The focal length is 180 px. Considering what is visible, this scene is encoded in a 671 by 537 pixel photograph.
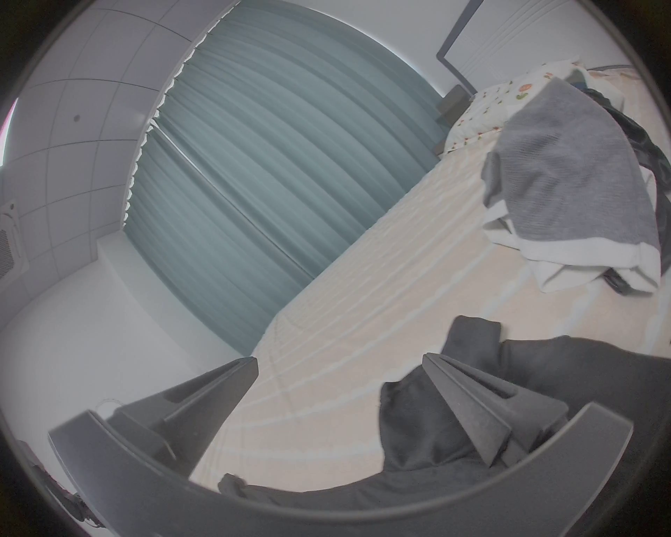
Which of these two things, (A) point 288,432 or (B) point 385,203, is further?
(B) point 385,203

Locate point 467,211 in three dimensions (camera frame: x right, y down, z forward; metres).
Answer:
(0.275, -0.120, 0.316)

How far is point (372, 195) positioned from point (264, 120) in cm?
99.1

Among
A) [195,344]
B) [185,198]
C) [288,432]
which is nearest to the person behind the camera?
[288,432]

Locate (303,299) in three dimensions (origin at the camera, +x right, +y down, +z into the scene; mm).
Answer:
(-175, 171, 1009)

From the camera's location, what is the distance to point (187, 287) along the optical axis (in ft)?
5.67

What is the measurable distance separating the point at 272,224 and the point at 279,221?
0.234ft

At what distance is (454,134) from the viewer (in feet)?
2.13

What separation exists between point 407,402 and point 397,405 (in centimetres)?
1.3

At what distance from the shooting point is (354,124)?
1.03 m

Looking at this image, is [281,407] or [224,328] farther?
[224,328]

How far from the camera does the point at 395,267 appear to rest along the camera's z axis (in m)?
0.42

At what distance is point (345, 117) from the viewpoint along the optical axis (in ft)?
3.31

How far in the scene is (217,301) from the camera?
5.741ft

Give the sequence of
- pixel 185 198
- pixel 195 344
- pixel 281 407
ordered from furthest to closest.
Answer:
pixel 195 344 > pixel 185 198 > pixel 281 407

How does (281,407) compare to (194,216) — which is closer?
(281,407)

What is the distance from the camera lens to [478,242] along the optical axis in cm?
23.8

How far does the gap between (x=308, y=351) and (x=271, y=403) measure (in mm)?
163

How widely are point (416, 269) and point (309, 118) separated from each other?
1298 millimetres

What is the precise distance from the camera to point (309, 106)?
38.91 inches

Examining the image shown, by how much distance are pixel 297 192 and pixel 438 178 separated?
944 mm

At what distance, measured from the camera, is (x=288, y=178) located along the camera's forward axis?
121.0 centimetres

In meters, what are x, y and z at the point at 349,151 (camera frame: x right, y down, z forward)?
(0.099, -0.804, 1.109)
